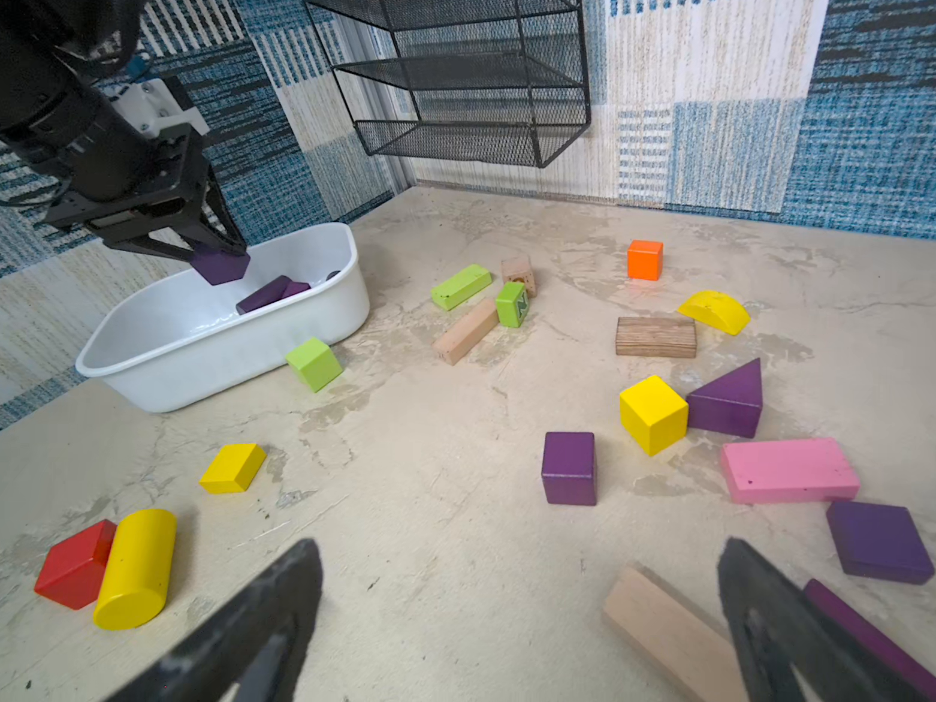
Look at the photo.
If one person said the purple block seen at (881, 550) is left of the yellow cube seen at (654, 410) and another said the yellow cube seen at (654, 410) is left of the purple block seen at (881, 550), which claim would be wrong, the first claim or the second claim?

The first claim

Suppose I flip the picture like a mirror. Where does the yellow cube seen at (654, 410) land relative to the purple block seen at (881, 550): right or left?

Right

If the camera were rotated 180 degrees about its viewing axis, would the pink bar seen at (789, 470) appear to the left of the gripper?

Yes

